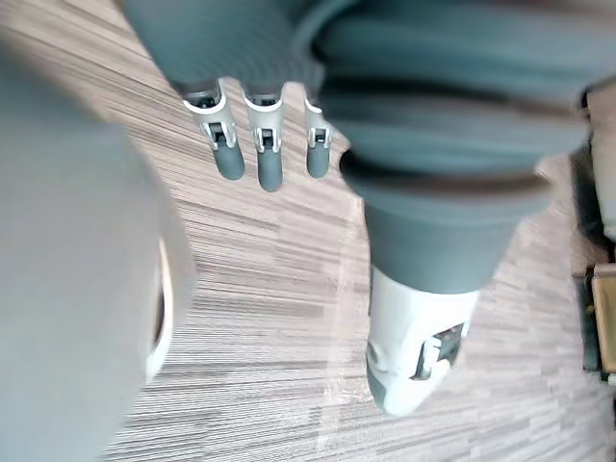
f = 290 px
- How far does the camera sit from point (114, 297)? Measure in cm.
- I'd estimate 15.7 cm.
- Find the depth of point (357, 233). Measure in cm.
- Around 75.1 cm.
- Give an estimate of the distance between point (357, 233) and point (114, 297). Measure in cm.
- Approximately 63.5 cm.
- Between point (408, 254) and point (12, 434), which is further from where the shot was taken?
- Point (12, 434) is the more distant one.
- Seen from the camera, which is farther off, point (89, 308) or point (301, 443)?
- The farther one is point (301, 443).
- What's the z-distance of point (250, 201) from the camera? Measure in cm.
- Roughly 60.4 cm.
